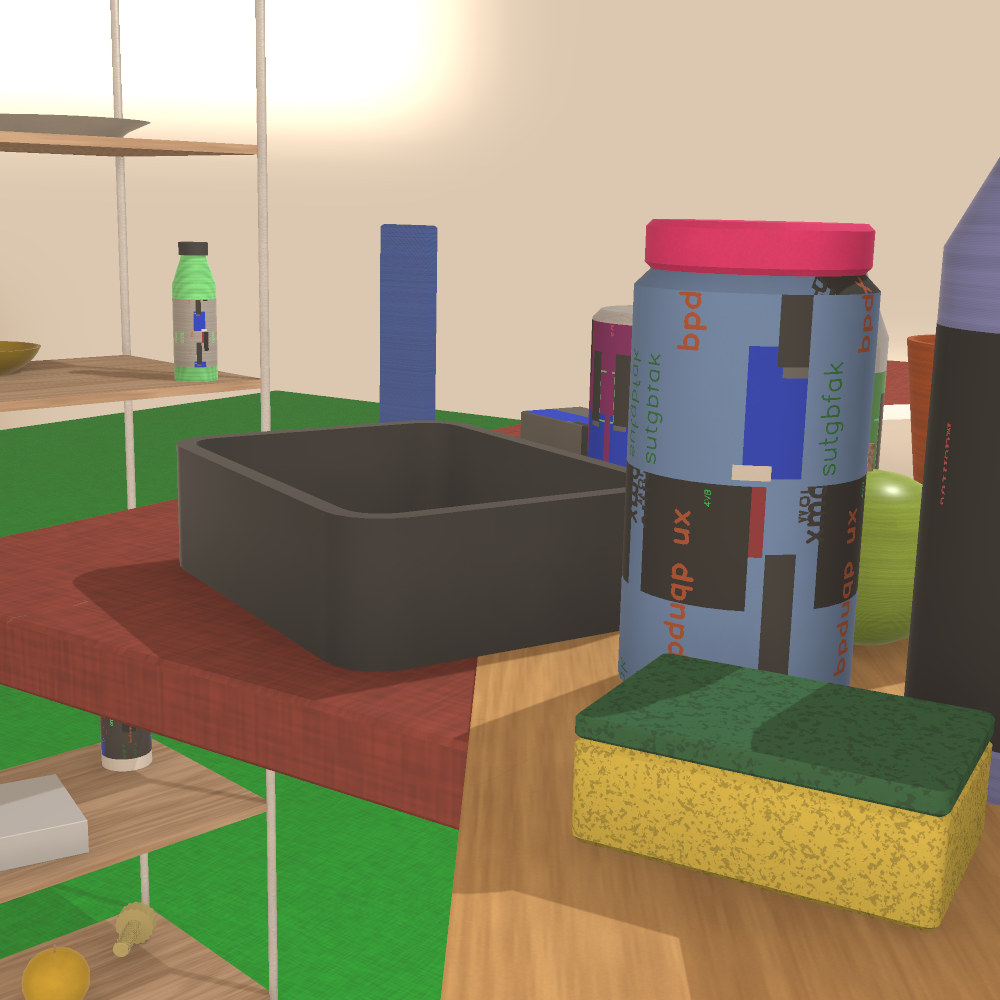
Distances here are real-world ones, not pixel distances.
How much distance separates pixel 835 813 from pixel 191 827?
1.293 meters

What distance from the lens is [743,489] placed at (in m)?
0.407

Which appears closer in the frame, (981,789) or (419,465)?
(981,789)

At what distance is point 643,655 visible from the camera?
436mm

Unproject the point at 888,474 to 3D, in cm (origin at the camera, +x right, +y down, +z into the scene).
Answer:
(14.1, -0.9, 50.4)

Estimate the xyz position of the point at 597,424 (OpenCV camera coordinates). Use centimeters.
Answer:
(4.5, -3.5, 64.5)

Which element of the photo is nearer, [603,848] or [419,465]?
[603,848]

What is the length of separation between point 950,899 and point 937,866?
2.0 cm

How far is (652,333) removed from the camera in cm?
41.7

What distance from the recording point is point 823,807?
31.4cm

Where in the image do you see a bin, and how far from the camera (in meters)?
(405,560), 0.467 meters

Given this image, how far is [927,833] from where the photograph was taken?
30.3 centimetres

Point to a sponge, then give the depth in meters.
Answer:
(787, 785), 0.319 meters

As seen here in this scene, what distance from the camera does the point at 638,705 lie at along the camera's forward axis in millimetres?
349

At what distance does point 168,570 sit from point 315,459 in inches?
3.37

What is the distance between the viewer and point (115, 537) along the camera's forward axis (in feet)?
2.145

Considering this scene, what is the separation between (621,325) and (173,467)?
14.289 ft

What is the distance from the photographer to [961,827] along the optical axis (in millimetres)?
320

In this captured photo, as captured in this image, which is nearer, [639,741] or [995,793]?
[639,741]
